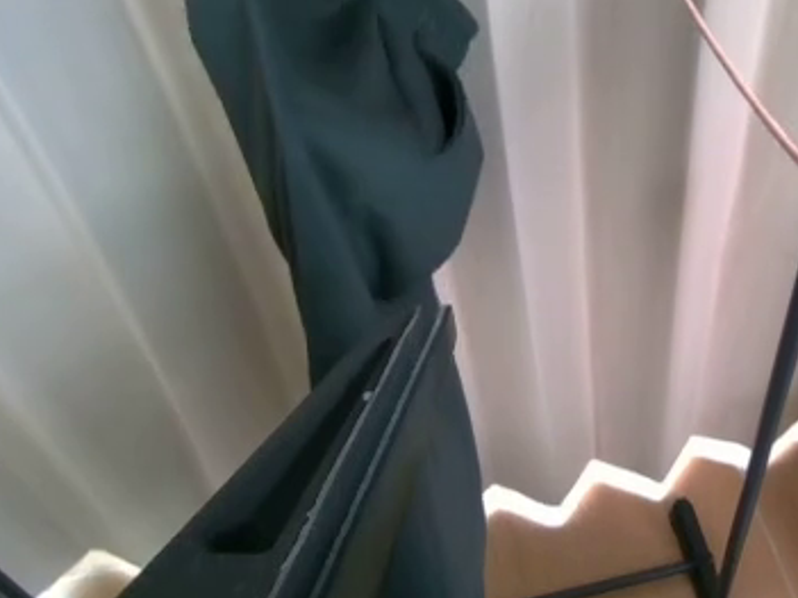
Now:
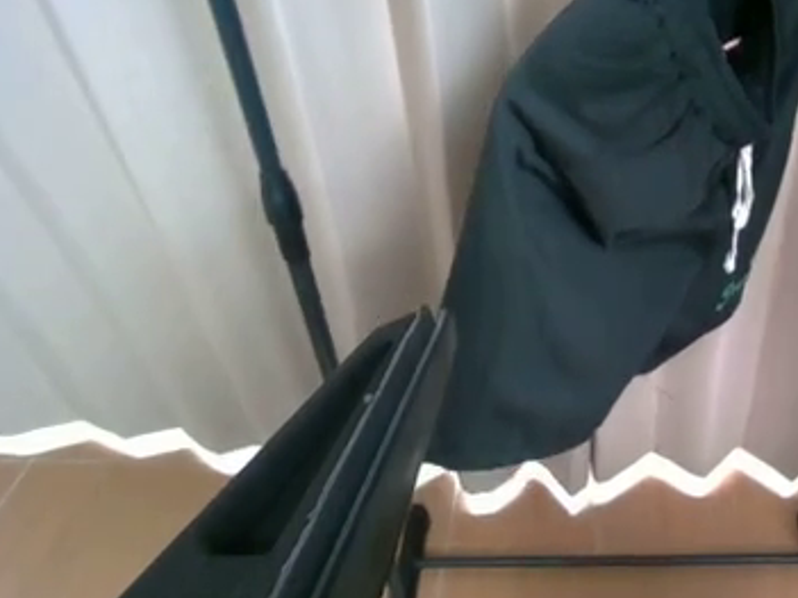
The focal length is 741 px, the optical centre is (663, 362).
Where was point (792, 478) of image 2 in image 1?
[660, 478]
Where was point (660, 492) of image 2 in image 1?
[511, 527]
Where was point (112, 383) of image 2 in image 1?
out of view
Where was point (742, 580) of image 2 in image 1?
out of view
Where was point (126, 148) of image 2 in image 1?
out of view
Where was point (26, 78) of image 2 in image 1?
out of view
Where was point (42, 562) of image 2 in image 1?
out of view
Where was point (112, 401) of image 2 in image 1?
out of view
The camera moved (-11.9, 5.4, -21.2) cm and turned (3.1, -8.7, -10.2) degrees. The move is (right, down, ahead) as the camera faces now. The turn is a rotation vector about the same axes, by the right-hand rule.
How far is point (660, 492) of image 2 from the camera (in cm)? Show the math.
Match in image 1: (511, 527)
Lens distortion: small
With the camera's turn undone = (511, 527) rotated by (-3.1, 8.7, 10.2) degrees = (594, 546)
Shift in x = 594 - 660 = -66 px
Pixels from centre = 594 - 663 = -69 px
Depth = (focal length · move right - pixels from centre · move ahead) / shift = (741 · (-11.9) - (-69) · (-21.2)) / (-66) = (-8817.9 - 1462.8) / (-66) = -10280.7 / (-66) = 155.8 cm
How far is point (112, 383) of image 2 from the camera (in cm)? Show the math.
Match in image 1: out of view, so can't triangulate
Depth ≈ 134.5 cm
